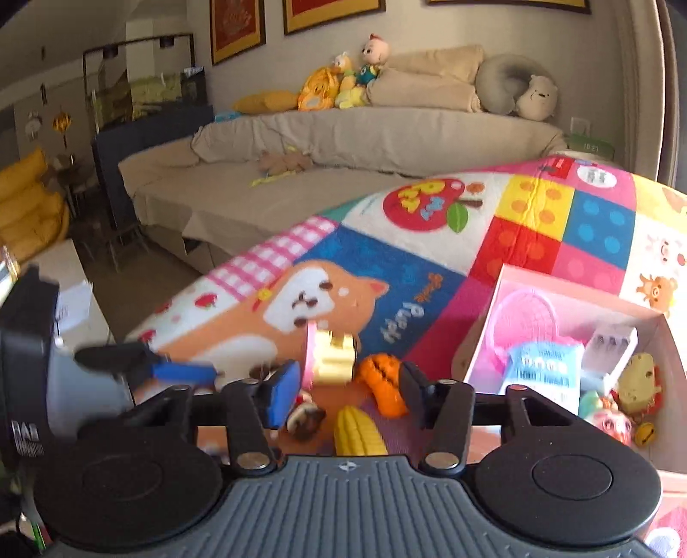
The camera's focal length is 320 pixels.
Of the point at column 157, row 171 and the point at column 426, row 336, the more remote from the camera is the point at column 157, row 171.
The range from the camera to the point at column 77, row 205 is 2.56m.
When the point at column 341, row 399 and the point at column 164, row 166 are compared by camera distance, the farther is the point at column 164, row 166.
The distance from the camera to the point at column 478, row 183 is 0.43m.
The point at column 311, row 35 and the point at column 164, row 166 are 1.29m apart.
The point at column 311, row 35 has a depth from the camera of 1.35m.
